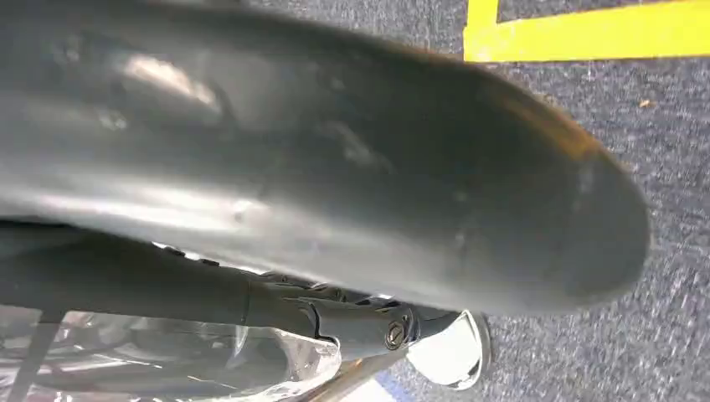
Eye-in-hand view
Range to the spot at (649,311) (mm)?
Approximately 482 mm.
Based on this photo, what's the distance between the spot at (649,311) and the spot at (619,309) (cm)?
That's roughly 3 cm.
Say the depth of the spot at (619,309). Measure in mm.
Its depth is about 509 mm.
